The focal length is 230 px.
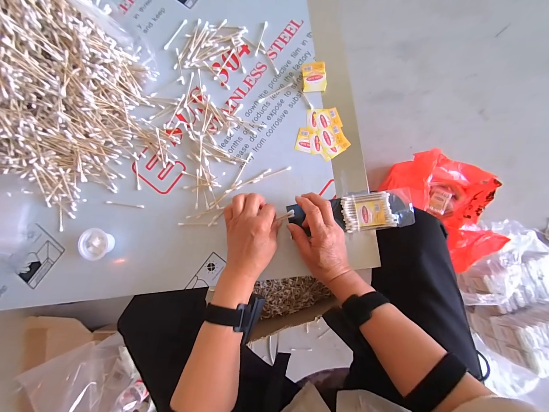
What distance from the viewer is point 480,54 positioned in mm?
877

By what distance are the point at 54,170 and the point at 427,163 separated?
838mm

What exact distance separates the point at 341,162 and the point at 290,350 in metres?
0.69

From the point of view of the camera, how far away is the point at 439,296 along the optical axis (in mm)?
331

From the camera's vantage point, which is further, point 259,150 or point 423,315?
point 259,150

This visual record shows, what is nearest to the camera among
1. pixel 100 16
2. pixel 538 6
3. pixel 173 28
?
pixel 100 16

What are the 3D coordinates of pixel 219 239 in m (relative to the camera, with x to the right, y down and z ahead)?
(-0.099, 0.061, 0.420)

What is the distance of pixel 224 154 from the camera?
0.43m

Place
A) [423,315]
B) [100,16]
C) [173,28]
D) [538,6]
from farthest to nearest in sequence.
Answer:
[538,6] > [173,28] > [100,16] > [423,315]

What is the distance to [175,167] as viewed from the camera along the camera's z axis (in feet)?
1.44

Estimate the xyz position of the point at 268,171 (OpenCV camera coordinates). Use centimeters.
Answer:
(-1.1, -6.2, 42.3)

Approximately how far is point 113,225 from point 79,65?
0.28 meters

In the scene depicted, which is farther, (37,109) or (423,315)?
(37,109)

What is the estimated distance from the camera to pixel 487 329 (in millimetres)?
669

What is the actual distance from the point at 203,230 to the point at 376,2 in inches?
40.51

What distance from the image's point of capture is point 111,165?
1.451 ft

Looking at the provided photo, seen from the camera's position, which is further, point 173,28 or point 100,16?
point 173,28

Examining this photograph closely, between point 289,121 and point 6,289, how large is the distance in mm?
621

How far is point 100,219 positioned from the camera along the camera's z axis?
43.3 cm

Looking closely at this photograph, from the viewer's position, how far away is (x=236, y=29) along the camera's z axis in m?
0.45

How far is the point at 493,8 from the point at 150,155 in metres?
1.34

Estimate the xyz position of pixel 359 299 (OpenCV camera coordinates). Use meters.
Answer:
(0.124, 0.136, 0.337)

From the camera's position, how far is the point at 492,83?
34.62 inches
